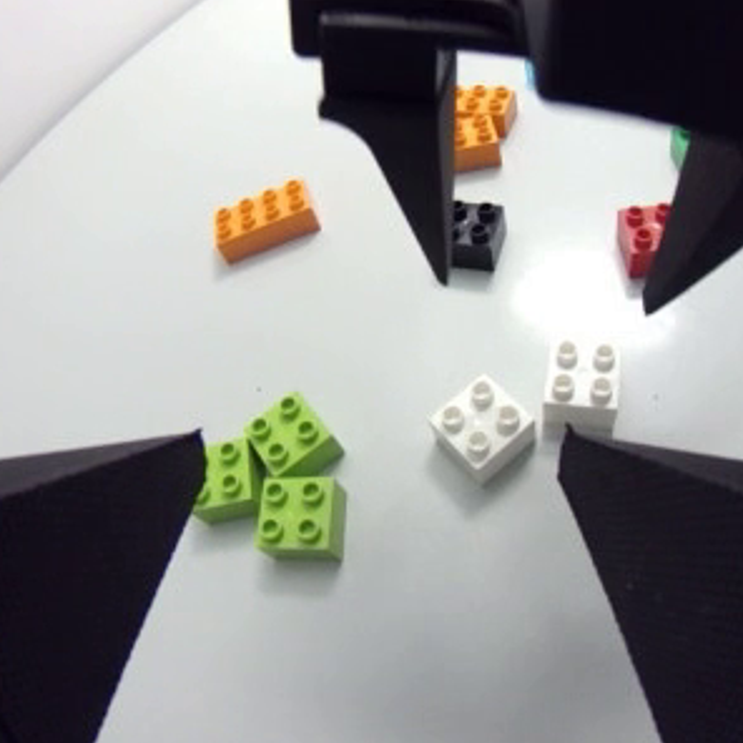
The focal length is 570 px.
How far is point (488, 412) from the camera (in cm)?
22.4
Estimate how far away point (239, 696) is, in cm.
18.6
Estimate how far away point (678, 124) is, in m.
0.07
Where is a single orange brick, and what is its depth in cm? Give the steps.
Position in the image: (269, 217)
Opposite edges: (215, 240), (313, 201)
Apparent size = sqrt((313 - 215)^2 + (240 - 201)^2) = 105 px
Actual size: about 6.5 cm
Distance = focal length * actual size / apparent size = 570 * 6.5 / 105 = 35.3 cm
